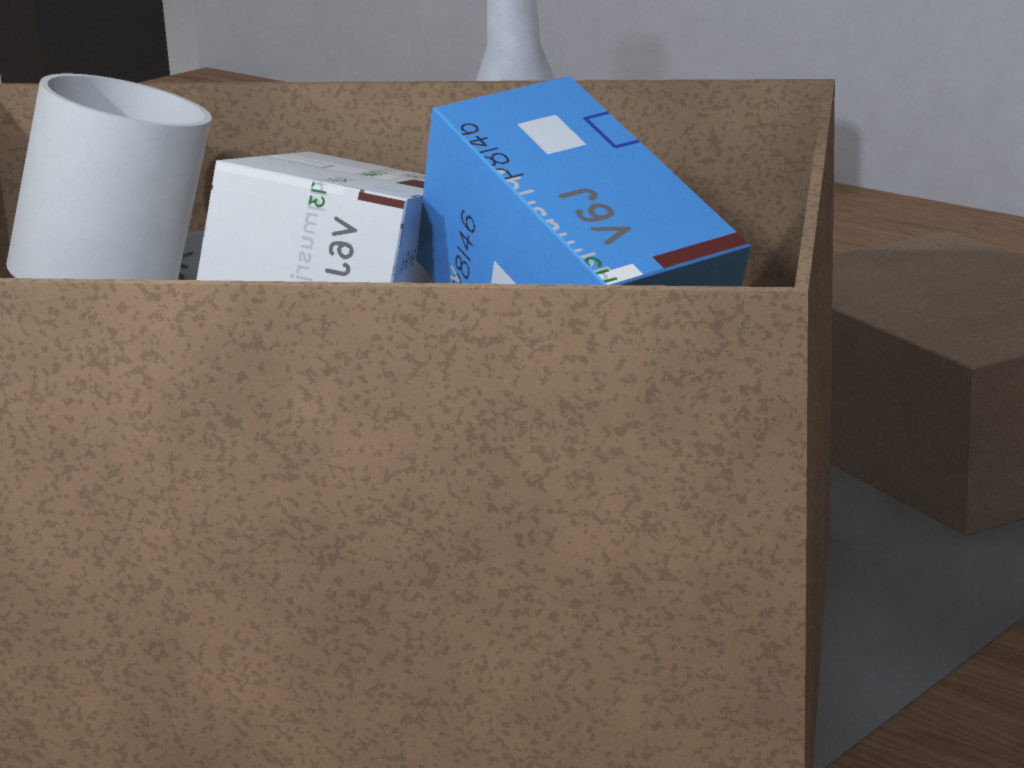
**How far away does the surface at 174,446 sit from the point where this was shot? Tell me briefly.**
From the viewpoint of this photo, the surface at 174,446 is 68.8 centimeters away.

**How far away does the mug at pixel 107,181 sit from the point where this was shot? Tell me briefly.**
From the viewpoint of this photo, the mug at pixel 107,181 is 82.9 centimeters away.

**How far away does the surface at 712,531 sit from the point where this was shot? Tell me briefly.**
From the viewpoint of this photo, the surface at 712,531 is 66.5 centimeters away.

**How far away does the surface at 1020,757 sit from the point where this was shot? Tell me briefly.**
From the viewpoint of this photo, the surface at 1020,757 is 79.0 centimeters away.

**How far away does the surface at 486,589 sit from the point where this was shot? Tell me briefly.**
From the viewpoint of this photo, the surface at 486,589 is 68.7 centimeters away.

